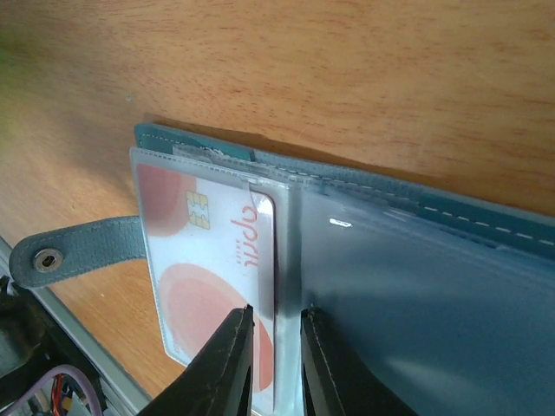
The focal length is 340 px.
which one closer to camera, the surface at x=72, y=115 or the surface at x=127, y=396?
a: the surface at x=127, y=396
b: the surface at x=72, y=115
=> b
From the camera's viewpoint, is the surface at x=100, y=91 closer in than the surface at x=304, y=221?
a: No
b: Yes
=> a
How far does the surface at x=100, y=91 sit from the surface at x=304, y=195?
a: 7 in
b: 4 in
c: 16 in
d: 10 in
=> b
